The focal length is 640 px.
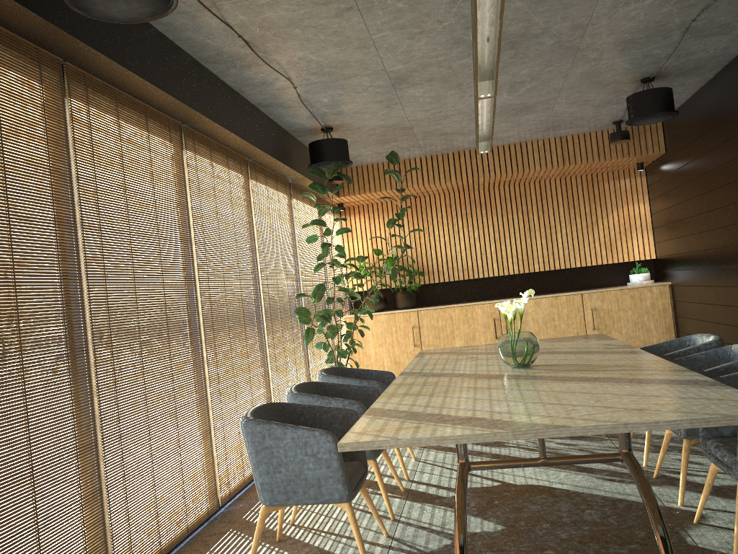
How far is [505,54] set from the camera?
553 cm

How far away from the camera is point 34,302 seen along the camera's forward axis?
10.5 ft

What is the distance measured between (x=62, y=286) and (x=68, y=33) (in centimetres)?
132

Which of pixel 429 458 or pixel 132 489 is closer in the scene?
pixel 132 489

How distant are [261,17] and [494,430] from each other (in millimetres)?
3147

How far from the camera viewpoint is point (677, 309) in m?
9.12

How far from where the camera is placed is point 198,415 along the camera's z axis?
15.7 ft

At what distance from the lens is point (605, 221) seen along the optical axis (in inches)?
394

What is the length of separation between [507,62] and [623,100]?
247 cm

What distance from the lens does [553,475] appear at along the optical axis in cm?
499

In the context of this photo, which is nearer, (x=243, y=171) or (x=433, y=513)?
(x=433, y=513)

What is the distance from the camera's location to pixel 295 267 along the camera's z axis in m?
7.76

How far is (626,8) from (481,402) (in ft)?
11.0

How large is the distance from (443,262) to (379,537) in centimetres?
672

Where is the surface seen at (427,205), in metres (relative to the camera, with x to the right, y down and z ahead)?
(0.95, -1.18, 10.49)

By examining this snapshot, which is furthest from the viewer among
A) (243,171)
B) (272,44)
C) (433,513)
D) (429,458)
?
(243,171)

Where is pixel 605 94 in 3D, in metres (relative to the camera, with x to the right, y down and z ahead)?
(2.64, -2.03, 7.14)

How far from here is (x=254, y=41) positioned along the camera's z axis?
4.68 m

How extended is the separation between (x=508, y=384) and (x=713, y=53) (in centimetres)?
436

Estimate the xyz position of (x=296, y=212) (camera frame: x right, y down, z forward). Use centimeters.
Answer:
(-92, -82, 810)

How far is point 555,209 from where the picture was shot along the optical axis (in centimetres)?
1014

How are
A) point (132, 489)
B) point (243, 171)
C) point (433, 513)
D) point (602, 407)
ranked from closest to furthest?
point (602, 407) < point (132, 489) < point (433, 513) < point (243, 171)

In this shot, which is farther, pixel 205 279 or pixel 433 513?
pixel 205 279
